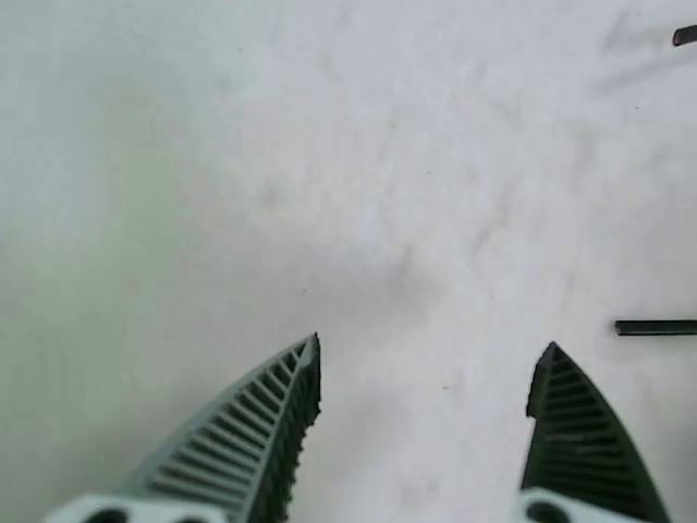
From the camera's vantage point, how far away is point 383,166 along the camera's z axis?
155mm

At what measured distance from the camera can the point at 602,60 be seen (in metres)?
0.154

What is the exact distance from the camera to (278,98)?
16.0 cm

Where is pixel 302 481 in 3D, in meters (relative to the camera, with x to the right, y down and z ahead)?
(-0.010, 0.067, 0.149)

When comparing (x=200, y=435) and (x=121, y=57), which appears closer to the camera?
(x=200, y=435)

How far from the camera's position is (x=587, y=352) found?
0.147 m

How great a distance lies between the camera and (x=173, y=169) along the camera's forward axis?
0.160 m

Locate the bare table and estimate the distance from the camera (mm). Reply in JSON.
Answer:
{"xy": [219, 163], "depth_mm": 159}

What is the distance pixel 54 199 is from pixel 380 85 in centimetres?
11.1

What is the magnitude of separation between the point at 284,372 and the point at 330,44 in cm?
10.7

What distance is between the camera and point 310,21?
0.528ft

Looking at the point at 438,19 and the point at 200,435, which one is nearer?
the point at 200,435

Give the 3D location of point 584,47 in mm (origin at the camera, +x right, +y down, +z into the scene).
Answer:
(77, -64, 154)

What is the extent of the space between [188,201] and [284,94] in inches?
1.81

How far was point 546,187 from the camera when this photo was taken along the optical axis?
152 millimetres

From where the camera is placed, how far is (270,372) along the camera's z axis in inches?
4.32

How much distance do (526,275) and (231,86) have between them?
0.110m
